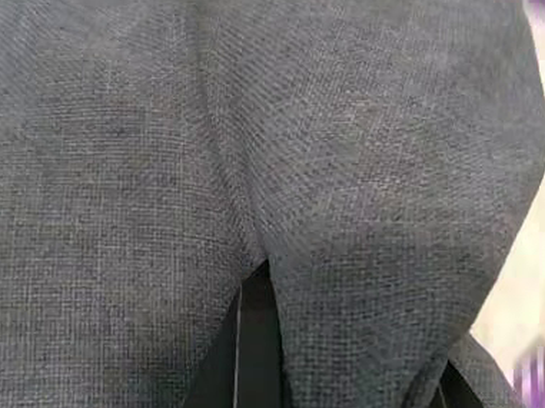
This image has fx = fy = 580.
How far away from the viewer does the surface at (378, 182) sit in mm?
82
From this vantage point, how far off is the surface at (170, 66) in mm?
118
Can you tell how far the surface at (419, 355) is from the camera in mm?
72
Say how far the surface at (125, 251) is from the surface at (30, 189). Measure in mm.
22
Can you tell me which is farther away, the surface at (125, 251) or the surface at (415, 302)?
surface at (125, 251)
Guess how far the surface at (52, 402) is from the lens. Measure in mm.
94
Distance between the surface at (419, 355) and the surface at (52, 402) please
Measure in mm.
60
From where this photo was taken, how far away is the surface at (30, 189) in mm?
108
